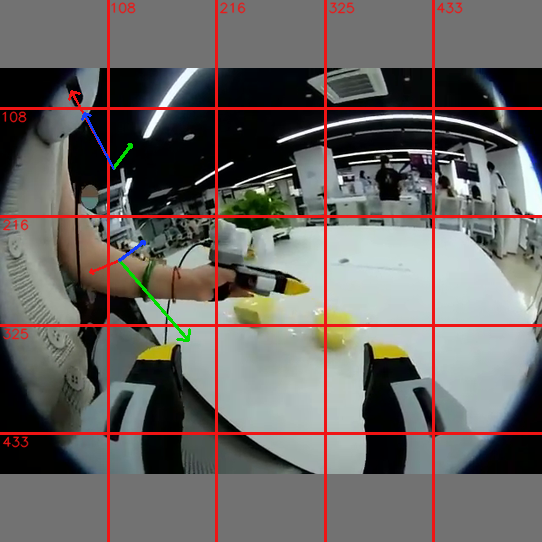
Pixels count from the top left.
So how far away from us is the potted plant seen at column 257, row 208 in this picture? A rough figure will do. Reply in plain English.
Roughly 81cm from the viewpoint.

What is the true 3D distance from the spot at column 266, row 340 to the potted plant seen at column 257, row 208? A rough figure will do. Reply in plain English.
roughly 63cm

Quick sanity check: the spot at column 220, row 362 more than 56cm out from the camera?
no

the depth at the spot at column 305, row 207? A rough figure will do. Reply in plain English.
That's 370cm.

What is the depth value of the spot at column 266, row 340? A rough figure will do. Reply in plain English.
Its depth is about 35cm.

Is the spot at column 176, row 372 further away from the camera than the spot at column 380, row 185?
no

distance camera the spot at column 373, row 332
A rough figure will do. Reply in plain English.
29cm, roughly.

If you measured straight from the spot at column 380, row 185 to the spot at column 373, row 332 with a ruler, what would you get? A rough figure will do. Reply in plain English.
Estimated: 279cm.

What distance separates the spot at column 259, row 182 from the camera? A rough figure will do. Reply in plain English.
About 512cm.

